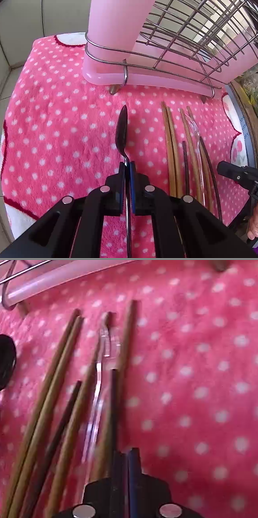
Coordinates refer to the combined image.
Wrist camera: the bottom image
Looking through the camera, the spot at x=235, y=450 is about 4.9 inches away.
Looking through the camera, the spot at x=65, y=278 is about 7.6 inches away.
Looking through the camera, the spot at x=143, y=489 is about 3.6 inches away.
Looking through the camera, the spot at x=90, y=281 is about 8.7 inches away.
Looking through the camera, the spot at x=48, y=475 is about 6.8 inches away.
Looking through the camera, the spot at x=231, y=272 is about 6.3 inches away.
